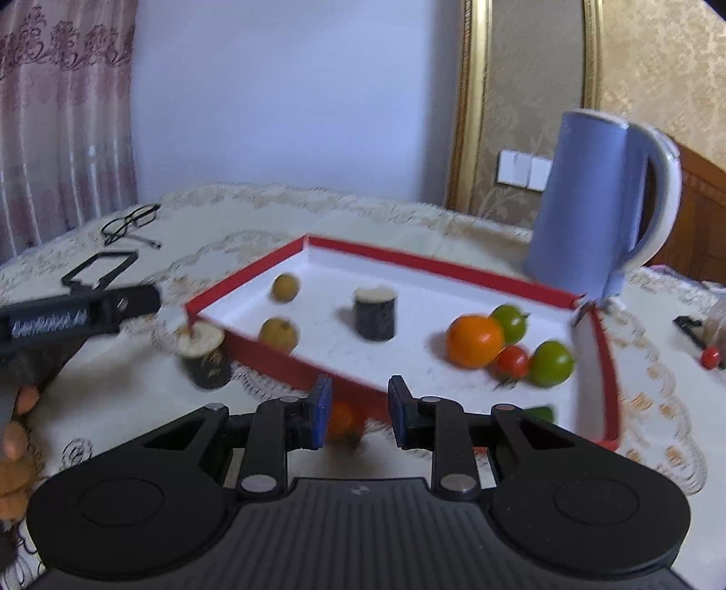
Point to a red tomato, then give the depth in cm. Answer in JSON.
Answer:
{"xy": [512, 362], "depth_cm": 22.2}

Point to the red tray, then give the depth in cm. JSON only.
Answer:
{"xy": [291, 359], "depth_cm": 19.9}

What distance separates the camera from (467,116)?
2.418ft

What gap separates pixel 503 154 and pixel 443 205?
0.228 meters

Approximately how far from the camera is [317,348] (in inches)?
10.09

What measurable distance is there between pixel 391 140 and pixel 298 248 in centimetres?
69.4

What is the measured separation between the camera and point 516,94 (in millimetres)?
691

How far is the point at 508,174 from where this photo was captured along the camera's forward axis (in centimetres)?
79.2

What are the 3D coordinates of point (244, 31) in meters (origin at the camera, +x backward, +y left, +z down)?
(-0.795, 0.375, -0.887)

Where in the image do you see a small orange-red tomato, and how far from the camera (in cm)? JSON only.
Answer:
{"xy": [341, 420], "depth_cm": 17.6}

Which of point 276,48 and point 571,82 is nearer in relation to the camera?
point 571,82

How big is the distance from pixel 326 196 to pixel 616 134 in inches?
22.07

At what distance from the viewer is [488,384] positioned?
22.9 cm

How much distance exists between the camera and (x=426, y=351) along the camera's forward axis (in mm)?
258

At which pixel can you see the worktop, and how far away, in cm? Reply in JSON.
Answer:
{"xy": [136, 409], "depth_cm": 18.4}

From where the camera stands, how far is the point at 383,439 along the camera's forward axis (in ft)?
0.613

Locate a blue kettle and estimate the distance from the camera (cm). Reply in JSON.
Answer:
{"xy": [586, 204], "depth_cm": 30.7}

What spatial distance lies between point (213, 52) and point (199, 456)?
4.154 feet

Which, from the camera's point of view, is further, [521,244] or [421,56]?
[421,56]

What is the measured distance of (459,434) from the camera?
2.96 inches

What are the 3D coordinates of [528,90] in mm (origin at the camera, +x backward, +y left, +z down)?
(-676, -441, -556)

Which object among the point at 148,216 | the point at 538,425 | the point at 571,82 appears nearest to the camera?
the point at 538,425
